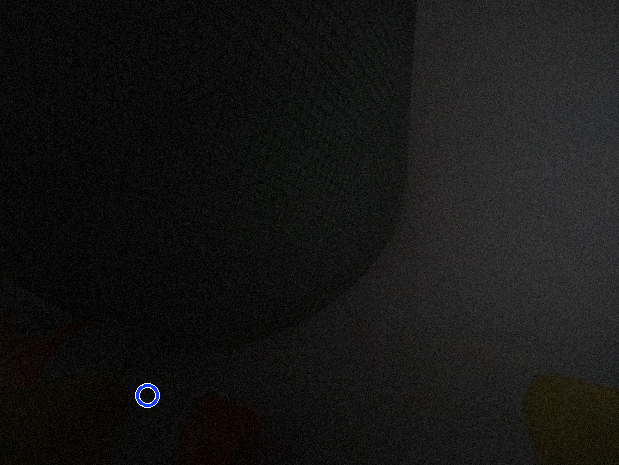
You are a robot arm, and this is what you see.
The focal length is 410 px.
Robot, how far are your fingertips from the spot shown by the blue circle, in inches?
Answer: 3
